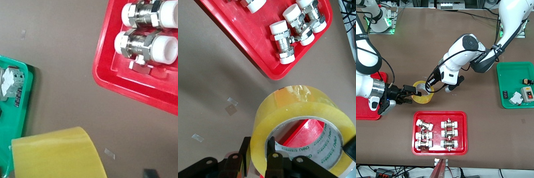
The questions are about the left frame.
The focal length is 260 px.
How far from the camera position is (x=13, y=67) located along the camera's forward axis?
0.75 metres

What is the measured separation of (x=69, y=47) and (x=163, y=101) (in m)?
0.30

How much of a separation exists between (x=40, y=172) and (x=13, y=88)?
24.07 inches

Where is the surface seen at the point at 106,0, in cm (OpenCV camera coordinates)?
(3.7, -18.3, 52.8)

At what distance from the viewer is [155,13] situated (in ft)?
1.25

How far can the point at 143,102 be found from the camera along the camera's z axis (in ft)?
1.36

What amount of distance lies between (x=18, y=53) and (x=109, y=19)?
0.41 m

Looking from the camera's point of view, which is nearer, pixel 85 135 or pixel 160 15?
pixel 85 135

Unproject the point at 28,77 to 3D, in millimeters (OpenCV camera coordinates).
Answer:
(-162, -30, 696)

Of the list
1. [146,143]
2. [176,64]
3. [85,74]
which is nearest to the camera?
[176,64]

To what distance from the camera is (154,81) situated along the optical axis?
422 mm

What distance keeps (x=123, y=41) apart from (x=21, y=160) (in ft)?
0.98

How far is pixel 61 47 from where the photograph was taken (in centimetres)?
63.1

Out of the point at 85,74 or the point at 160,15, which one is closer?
the point at 160,15

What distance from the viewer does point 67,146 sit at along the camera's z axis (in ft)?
0.57

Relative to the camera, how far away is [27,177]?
0.517 ft

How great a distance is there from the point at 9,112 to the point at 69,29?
352 millimetres

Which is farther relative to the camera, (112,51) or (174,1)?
(112,51)

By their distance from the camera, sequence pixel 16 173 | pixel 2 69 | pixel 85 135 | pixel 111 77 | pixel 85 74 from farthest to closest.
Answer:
1. pixel 2 69
2. pixel 85 74
3. pixel 111 77
4. pixel 85 135
5. pixel 16 173

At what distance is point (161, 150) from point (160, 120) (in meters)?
0.05

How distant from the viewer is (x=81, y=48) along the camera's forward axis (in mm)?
573

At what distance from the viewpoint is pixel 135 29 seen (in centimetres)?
42.1

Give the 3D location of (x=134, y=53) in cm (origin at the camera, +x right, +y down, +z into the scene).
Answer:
(7.3, -5.7, 41.1)
